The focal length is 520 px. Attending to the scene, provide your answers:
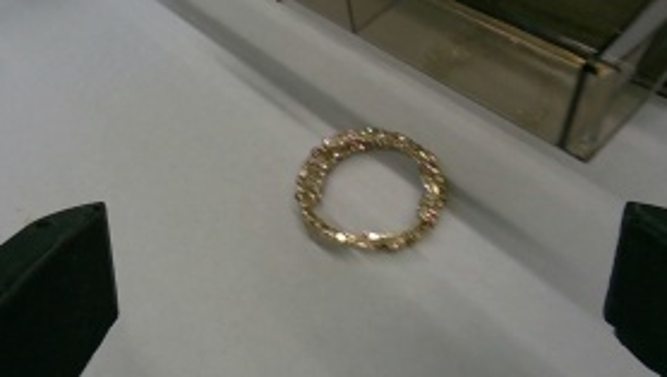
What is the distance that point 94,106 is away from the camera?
21.2 centimetres

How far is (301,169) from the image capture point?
177mm

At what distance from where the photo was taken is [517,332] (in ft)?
0.447

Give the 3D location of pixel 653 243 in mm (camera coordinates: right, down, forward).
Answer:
(48, 8, 80)

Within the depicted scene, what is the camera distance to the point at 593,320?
135 mm

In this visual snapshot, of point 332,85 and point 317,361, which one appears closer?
point 317,361

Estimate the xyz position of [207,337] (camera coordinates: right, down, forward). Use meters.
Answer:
(-0.036, 0.042, 0.146)

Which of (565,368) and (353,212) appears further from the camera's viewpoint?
(353,212)

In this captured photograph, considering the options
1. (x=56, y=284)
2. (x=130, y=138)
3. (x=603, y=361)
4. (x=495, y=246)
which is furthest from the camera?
(x=130, y=138)

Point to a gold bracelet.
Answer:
(370,190)

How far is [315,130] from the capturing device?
0.188 metres

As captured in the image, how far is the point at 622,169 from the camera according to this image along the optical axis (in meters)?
0.162

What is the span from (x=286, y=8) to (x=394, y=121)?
3.44 inches

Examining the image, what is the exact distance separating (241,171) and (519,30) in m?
0.103

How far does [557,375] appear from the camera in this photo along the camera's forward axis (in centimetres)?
12.9

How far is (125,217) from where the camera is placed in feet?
0.573

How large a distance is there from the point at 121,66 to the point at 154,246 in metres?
0.100

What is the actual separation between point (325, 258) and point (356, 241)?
1.1cm
